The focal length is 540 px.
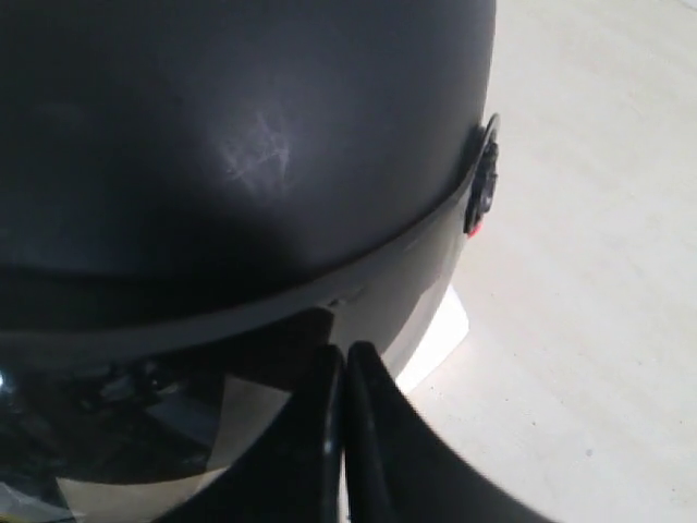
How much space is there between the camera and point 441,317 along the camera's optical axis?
431 millimetres

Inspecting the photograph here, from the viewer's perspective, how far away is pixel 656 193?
0.442 m

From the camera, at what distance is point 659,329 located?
0.397 meters

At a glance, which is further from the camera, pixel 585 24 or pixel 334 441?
pixel 585 24

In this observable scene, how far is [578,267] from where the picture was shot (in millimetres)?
431

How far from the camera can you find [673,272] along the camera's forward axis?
1.352 ft

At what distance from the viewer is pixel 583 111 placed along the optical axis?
0.492 m

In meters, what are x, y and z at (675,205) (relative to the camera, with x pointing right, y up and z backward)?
(0.263, 0.026, -0.434)

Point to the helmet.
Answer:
(217, 130)

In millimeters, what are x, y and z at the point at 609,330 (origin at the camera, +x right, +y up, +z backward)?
(196, -69, -405)

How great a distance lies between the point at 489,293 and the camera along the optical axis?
439 mm

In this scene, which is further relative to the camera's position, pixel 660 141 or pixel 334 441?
pixel 660 141

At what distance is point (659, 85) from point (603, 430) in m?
0.308

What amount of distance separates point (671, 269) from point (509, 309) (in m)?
0.124

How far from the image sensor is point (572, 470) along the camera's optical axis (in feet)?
1.218

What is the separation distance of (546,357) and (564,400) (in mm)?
32

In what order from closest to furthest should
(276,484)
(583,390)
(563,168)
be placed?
(276,484), (583,390), (563,168)

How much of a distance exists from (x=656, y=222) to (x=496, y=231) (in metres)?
0.122
